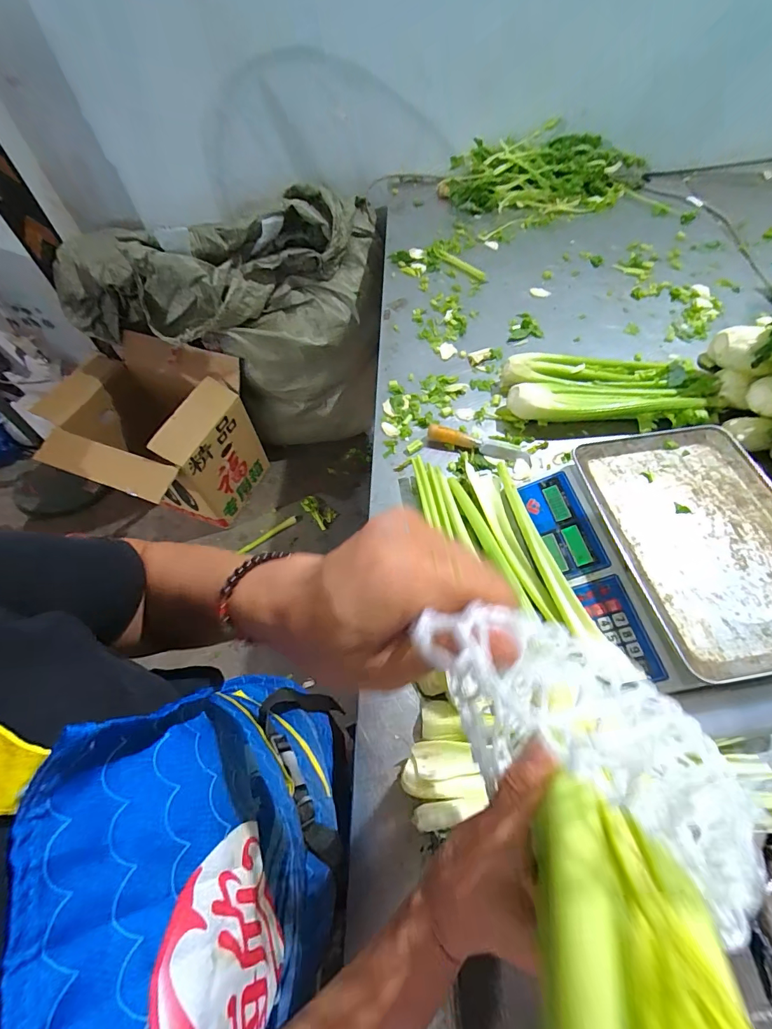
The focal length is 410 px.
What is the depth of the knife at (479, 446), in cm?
71.8
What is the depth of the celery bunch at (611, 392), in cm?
74.5
